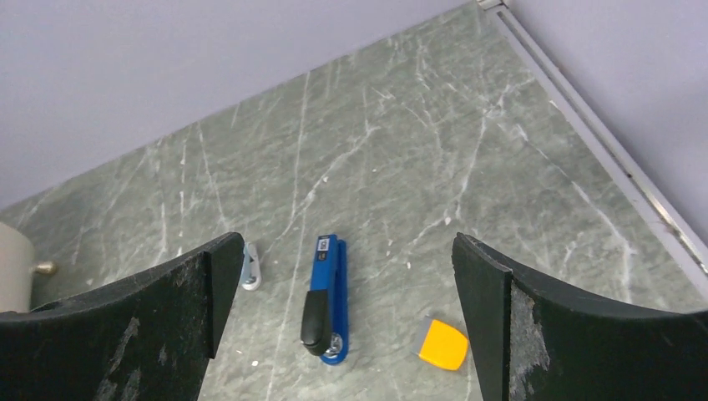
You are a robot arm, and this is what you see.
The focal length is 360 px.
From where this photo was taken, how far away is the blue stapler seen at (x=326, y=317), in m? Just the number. 0.390
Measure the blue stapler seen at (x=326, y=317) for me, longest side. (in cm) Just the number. 14.8
